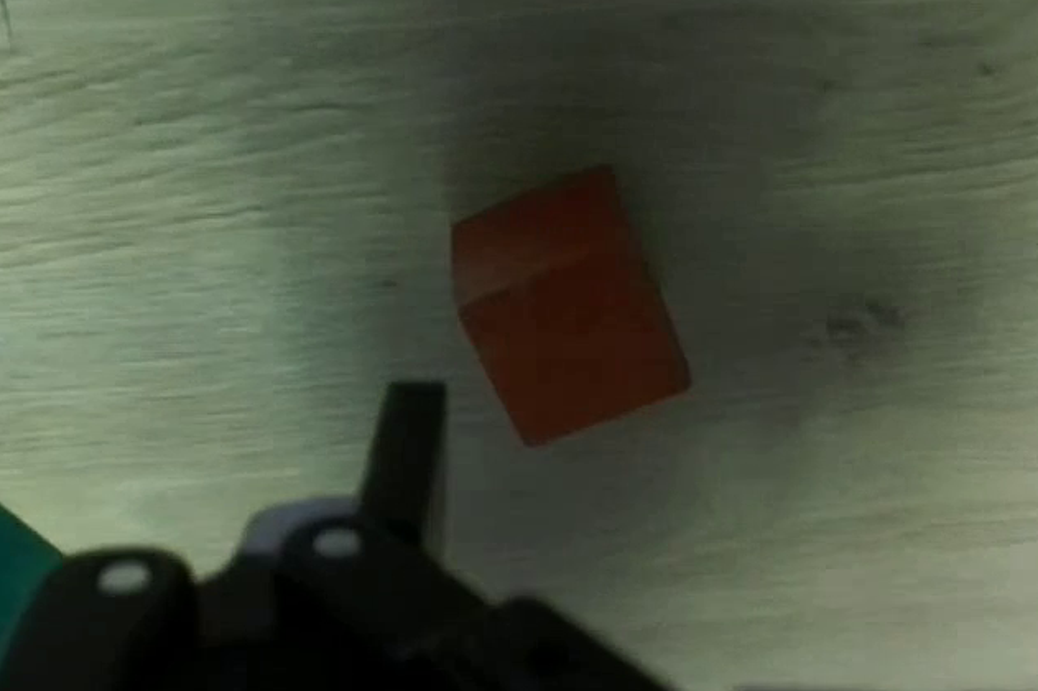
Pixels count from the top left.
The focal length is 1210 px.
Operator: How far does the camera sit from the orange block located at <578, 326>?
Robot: 24.3 centimetres.
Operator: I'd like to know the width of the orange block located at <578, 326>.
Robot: 3.9 centimetres.
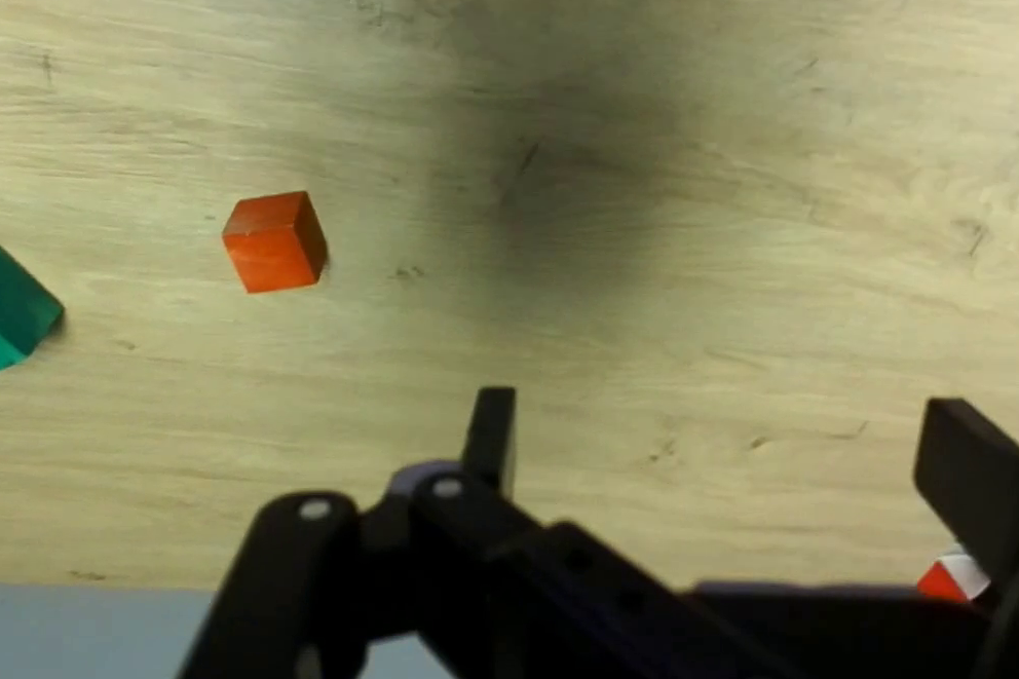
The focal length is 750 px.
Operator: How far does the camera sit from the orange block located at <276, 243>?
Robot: 39.2 centimetres.
